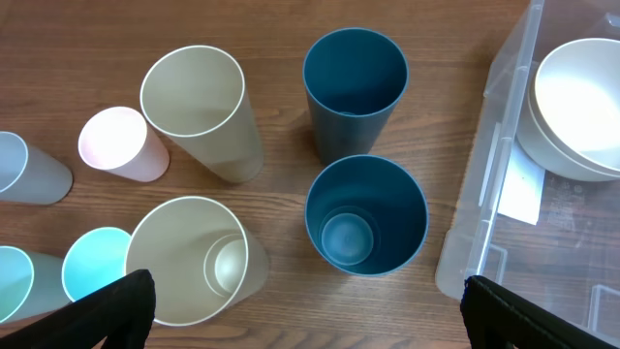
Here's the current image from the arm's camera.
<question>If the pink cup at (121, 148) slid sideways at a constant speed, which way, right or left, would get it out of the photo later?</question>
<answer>right</answer>
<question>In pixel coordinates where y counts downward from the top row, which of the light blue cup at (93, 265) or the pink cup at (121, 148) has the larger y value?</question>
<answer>the light blue cup</answer>
